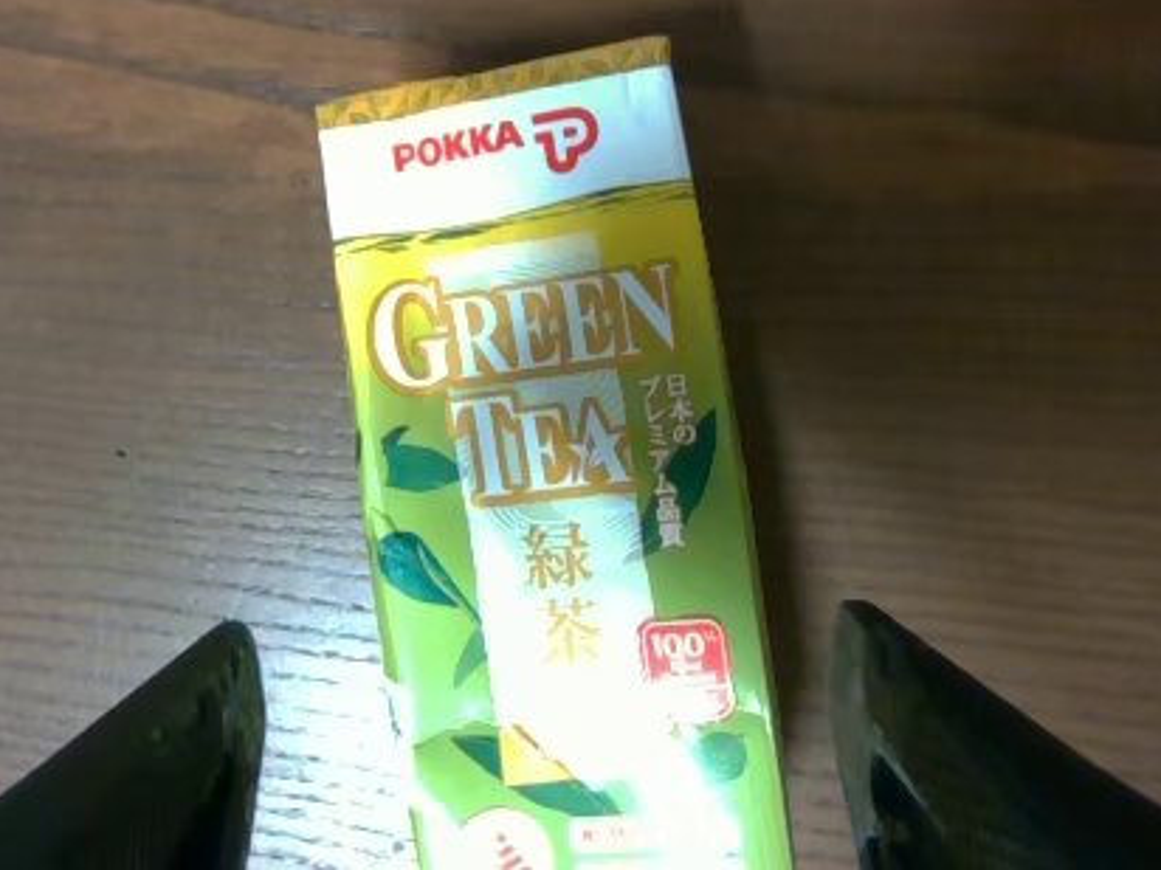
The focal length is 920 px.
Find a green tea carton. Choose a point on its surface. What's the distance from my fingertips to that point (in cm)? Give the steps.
Where the fingertips would meet: at (525, 694), depth ~ 9.5 cm
Green tea carton: at (550, 460), depth ~ 13.0 cm
Ahead = object depth - fingertip depth = 13.0 - 9.5 = 3.5 cm
Right of the fingertips ~ 0.4 cm
Down from the fingertips ~ -2.0 cm
Straight-line distance = sqrt(ahead**2 + right**2 + down**2) = sqrt(3.5**2 + 0.4**2 + (-2.0)**2) = 4.1 cm
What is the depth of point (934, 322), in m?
0.161
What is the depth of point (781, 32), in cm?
16.3
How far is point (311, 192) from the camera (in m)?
0.175
